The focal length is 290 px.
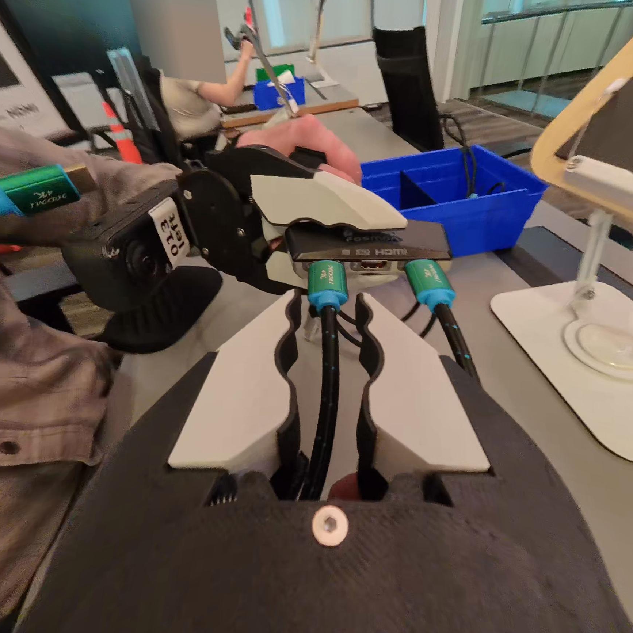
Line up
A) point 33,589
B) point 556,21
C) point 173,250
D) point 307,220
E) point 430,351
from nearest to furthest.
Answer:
point 430,351 → point 307,220 → point 173,250 → point 33,589 → point 556,21

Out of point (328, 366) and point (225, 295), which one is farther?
point (225, 295)

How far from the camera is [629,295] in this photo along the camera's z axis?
0.365 meters

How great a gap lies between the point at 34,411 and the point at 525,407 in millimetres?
452

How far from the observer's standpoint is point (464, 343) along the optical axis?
0.380 ft

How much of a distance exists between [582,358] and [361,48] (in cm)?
532.2

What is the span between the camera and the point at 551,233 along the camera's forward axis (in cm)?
48.7

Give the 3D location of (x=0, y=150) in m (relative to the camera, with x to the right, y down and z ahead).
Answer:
(-0.305, -0.159, 0.306)

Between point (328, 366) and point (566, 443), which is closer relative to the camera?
point (328, 366)

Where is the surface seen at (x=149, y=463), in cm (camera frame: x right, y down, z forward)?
(-3.5, 3.2, 6.4)

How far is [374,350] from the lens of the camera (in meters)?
0.098

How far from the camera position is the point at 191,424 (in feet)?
0.235

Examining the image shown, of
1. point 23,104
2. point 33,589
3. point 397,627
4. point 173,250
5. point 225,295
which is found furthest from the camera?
point 23,104

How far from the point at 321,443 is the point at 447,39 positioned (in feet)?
18.521

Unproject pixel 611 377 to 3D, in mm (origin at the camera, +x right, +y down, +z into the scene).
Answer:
(304, 64, 285)

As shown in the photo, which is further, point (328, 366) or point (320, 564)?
point (328, 366)

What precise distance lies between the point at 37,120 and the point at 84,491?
614mm

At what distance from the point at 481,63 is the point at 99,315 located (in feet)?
18.364

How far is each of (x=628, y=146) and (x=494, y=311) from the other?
0.635 ft

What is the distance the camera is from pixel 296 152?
0.192 metres

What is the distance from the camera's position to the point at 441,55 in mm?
4152

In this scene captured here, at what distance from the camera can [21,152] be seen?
0.318 m

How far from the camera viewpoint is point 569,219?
509 millimetres
